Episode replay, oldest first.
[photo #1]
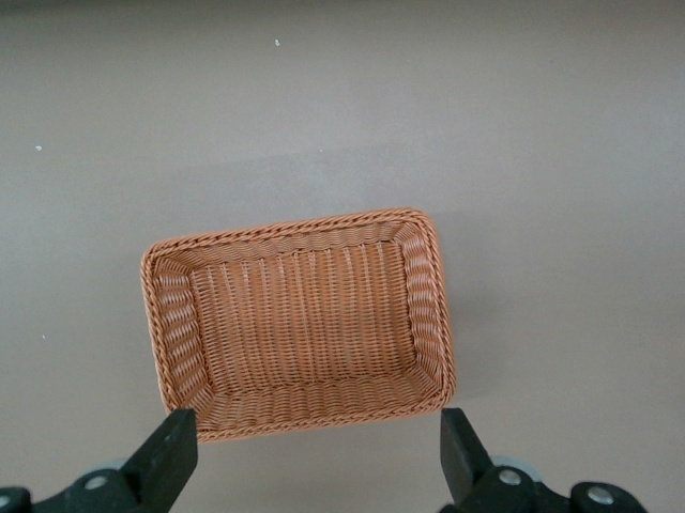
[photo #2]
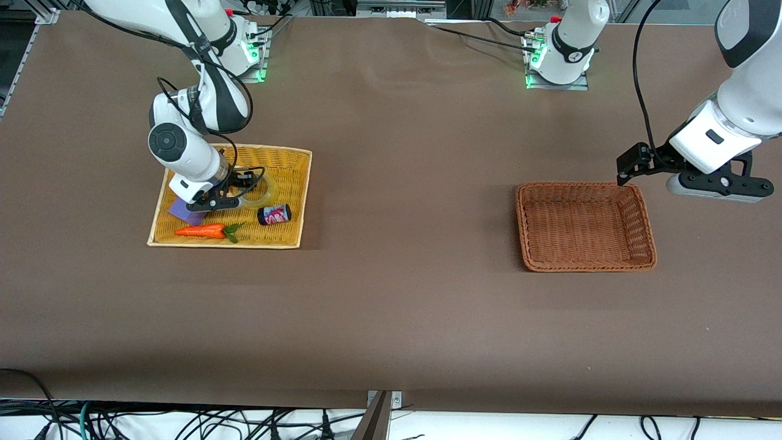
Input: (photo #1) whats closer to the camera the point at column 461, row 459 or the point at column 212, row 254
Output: point at column 461, row 459
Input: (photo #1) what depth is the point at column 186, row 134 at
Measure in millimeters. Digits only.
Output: 521
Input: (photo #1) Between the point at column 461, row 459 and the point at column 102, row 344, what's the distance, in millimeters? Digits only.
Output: 547
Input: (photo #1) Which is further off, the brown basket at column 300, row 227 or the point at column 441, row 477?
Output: point at column 441, row 477
